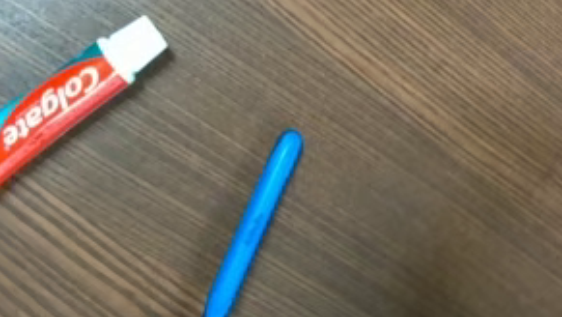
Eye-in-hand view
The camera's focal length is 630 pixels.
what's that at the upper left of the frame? a Colgate toothpaste tube
Would you say the point at (501,287) sits under 20 centimetres away from the camera? True or false? False
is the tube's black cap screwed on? The cap on the tube is white, not black, and it's on.
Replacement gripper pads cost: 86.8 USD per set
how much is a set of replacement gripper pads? 86.8 USD
Quick one: the point at (555,310) nearer the lens than the teal toothpaste tube at (12,136)? True or false? False
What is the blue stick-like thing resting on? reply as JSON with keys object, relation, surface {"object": "blue stick-like thing", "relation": "on", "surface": "brown wood-grain surface"}
